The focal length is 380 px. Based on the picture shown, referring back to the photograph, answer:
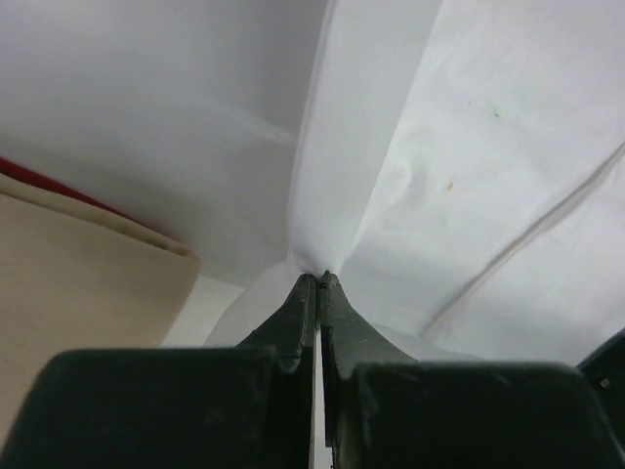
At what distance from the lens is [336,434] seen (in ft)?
0.207

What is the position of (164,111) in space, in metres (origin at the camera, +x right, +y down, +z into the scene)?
(-0.075, -0.060, 0.185)

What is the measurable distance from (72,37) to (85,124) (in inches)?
1.53

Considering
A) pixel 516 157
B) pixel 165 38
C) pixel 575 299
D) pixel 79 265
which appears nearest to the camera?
pixel 165 38

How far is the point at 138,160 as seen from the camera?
0.198m

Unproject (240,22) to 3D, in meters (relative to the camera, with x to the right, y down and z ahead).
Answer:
(-0.034, -0.093, 0.167)

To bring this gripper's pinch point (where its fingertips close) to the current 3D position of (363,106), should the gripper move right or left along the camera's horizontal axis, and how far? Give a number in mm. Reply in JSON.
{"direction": "right", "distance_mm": 21}

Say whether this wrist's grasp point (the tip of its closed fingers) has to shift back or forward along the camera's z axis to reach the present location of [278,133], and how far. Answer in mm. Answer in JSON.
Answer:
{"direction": "forward", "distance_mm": 45}

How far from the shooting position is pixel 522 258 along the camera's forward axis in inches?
9.90

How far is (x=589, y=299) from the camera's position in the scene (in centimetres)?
27.9

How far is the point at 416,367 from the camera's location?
33 millimetres

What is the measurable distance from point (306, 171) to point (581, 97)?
14.7 cm

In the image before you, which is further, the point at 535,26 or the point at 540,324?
the point at 540,324

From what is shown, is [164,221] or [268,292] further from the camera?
[268,292]

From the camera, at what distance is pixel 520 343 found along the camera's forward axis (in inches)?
11.89

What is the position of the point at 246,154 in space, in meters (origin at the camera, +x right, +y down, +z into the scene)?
(-0.037, -0.042, 0.200)

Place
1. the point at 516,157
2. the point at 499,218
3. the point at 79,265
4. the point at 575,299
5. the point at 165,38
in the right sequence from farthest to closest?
the point at 575,299, the point at 499,218, the point at 516,157, the point at 79,265, the point at 165,38

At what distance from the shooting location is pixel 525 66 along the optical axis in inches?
7.24

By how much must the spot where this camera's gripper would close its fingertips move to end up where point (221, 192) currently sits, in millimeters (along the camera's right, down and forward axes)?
(-54, -42, 62)

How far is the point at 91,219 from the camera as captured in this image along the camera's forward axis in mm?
191

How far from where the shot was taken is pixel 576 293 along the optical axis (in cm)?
27.4

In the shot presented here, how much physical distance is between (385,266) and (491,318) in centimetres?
10.1

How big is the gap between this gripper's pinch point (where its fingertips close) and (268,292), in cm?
11.0

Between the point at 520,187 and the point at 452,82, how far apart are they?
0.078 metres

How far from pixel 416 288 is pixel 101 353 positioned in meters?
0.243

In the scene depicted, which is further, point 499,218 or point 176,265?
point 499,218

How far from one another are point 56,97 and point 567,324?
365mm
